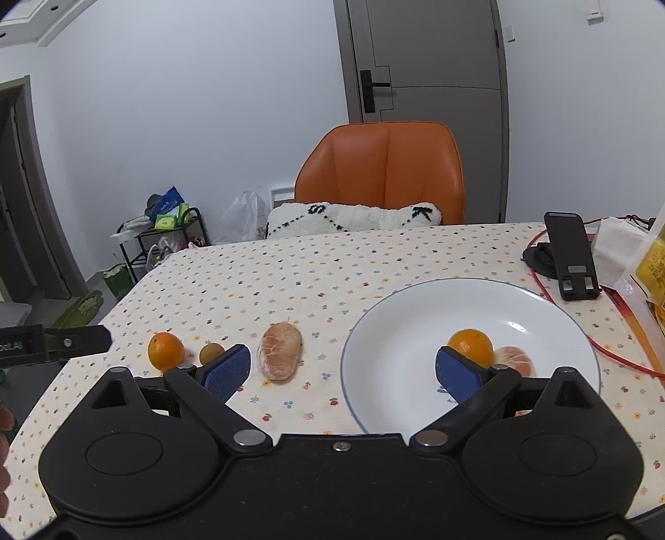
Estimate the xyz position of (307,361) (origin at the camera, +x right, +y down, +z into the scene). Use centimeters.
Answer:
(-3.2, 8.0, 27.9)

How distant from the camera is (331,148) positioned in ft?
2.694

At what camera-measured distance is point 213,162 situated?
5.423ft

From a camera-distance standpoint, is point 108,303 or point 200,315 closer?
point 200,315

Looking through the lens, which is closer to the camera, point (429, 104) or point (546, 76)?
point (546, 76)

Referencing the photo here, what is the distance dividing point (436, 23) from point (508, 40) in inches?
15.18

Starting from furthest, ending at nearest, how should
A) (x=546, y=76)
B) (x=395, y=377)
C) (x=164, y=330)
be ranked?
(x=546, y=76) > (x=164, y=330) > (x=395, y=377)

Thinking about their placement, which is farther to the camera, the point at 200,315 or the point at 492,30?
the point at 492,30

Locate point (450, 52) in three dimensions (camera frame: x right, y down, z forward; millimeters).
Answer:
(562, -1154, 1234)

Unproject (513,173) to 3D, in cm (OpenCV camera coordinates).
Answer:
(93.9, -55.6, 145.9)

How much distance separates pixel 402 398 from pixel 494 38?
1.812 metres

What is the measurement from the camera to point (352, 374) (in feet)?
0.714

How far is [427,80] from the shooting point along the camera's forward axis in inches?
52.65

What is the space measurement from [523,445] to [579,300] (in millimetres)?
342

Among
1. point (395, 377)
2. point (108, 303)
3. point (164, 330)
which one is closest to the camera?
point (395, 377)

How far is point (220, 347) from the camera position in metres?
0.286

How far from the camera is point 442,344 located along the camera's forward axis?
10.47 inches

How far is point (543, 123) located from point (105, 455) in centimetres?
152.9

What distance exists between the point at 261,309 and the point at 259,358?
4.06 inches

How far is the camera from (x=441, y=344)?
0.873ft

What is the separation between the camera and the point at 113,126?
1.506 m

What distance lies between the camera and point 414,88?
136.8cm

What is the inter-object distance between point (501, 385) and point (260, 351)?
23.0cm
